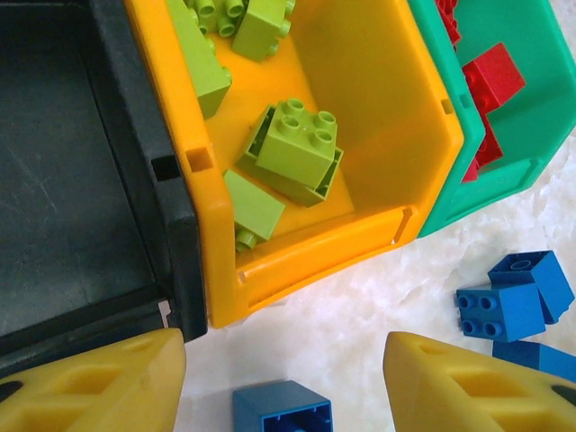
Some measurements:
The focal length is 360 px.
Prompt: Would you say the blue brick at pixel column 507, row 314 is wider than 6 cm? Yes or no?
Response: No

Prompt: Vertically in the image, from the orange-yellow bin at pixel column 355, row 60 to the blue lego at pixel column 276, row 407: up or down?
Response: down

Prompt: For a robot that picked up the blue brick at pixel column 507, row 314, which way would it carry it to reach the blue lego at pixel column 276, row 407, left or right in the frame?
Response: left

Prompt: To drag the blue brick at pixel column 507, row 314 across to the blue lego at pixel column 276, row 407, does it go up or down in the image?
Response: down

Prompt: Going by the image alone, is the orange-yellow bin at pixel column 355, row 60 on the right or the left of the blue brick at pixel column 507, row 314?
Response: left

